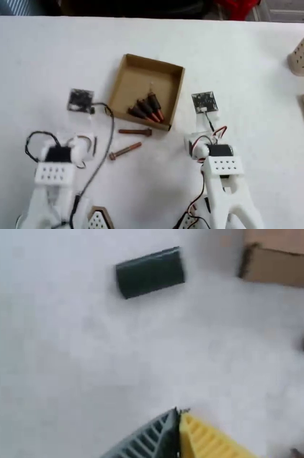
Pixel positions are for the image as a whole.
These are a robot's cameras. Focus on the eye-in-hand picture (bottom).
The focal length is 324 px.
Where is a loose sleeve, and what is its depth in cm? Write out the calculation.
Pixel: (150, 273)
Edge pixels: (115, 283), (182, 263)
Size in the image = √((182 − 115)² + (283 − 263)²) = 70 px
True size ≈ 3.3 cm
Depth = focal length × true size ÷ size in the image = 324 × 3.3 ÷ 70 = 15.3 cm
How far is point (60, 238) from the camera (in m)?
0.18
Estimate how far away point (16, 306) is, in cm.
17.7
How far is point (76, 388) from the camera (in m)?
0.17
